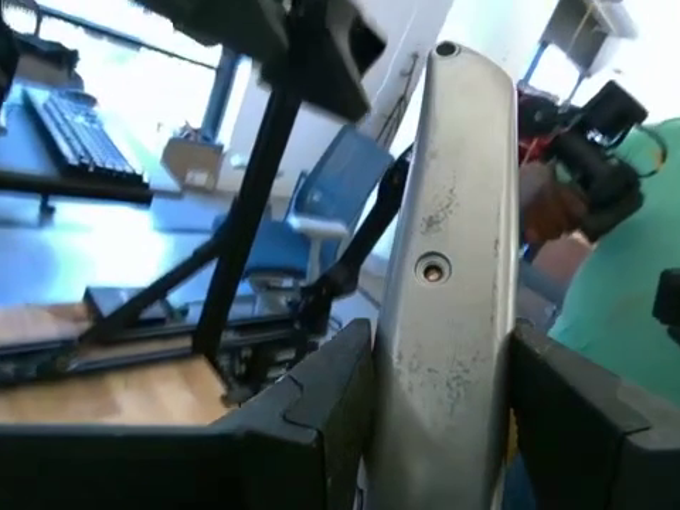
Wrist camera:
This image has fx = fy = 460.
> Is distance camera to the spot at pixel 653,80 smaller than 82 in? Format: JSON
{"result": false}
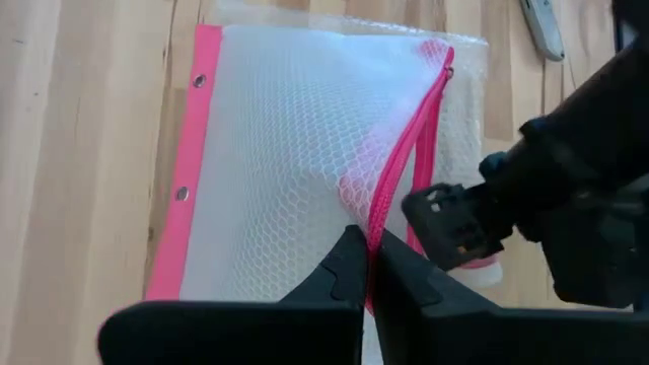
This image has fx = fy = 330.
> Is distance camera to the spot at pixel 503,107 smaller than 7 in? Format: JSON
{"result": false}
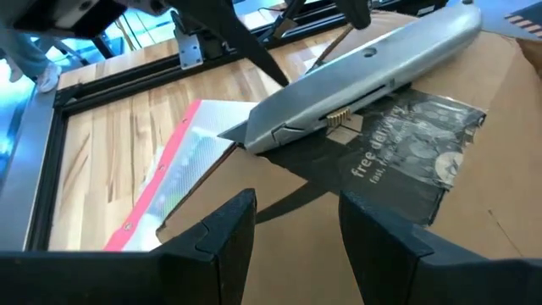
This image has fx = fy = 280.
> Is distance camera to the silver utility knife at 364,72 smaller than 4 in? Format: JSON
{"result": false}
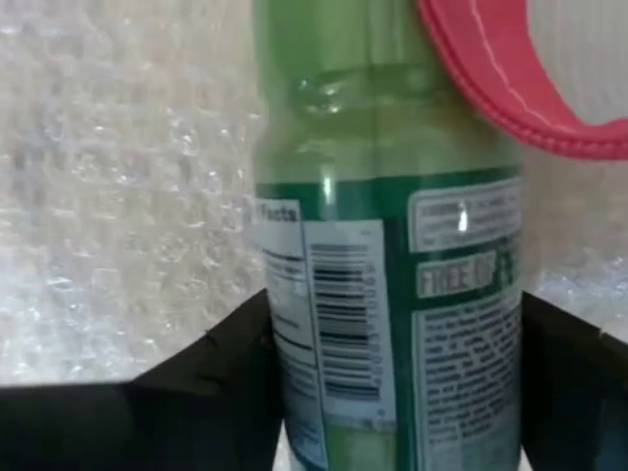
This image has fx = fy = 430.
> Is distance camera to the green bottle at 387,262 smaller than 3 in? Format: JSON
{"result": true}
